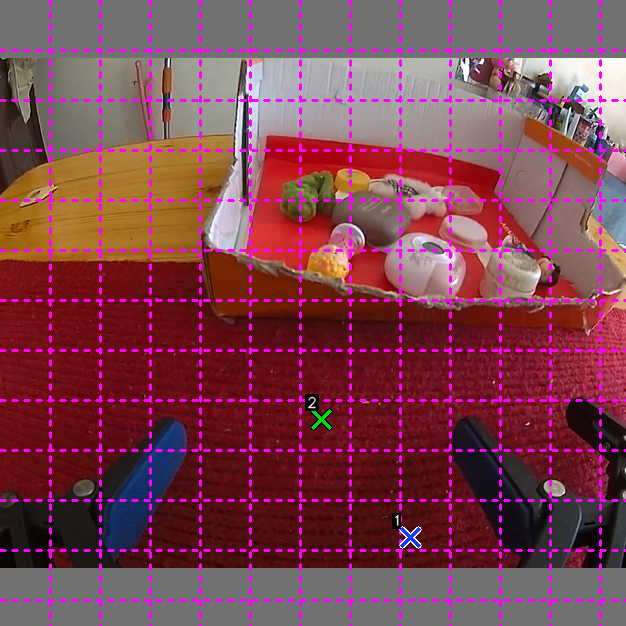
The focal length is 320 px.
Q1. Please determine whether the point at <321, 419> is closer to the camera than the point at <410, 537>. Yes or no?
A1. No.

